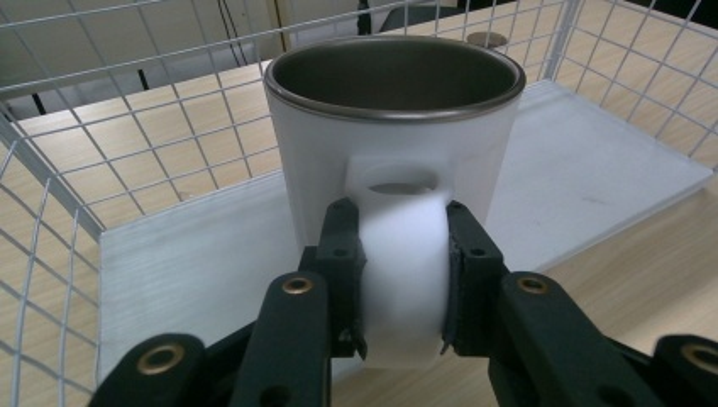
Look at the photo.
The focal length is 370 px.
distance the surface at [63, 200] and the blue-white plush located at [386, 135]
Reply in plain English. This image doesn't seem to have a blue-white plush in it.
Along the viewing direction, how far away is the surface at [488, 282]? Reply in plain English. From the lens, the surface at [488, 282] is about 7.5 cm away.
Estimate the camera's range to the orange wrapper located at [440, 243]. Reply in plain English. The camera can't see the orange wrapper from here.
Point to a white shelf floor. [195, 272]
